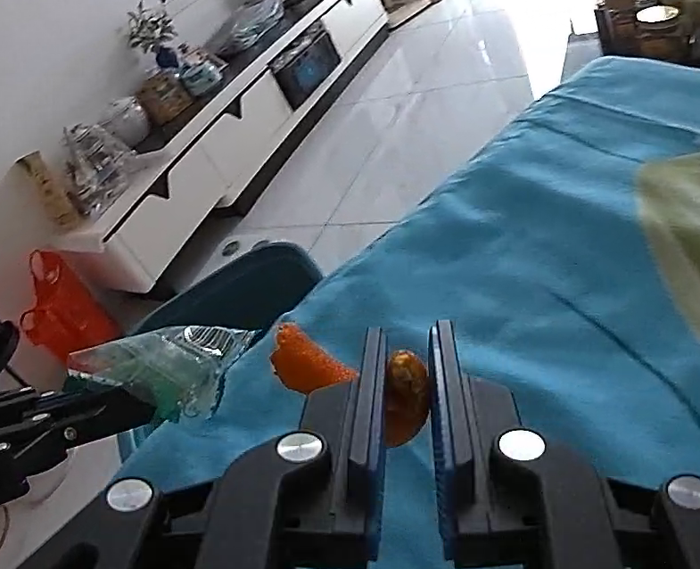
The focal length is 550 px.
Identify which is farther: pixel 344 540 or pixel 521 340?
pixel 521 340

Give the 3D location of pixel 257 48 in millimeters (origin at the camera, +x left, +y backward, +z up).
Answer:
(394, -2063, 942)

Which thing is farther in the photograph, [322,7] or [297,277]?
[322,7]

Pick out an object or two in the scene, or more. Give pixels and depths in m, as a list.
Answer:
- curled orange peel (404, 391): 0.121 m

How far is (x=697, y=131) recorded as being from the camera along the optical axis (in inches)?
10.40

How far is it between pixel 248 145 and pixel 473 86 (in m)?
0.87

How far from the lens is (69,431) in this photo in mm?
195

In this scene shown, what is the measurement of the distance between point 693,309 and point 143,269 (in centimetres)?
162.4

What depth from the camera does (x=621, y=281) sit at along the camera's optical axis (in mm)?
228

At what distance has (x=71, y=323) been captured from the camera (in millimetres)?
1509

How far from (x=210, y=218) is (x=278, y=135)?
41.8cm

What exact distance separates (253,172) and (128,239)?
57.6 centimetres

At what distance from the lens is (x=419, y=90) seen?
2.09 meters

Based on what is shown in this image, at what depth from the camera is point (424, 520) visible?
0.649 feet

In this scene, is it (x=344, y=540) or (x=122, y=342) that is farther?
(x=122, y=342)

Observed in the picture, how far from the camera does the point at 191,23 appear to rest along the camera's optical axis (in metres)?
2.06

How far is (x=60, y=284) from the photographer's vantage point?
1.52 m

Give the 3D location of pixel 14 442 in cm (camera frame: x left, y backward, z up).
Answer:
(12.5, -17.2, -6.3)
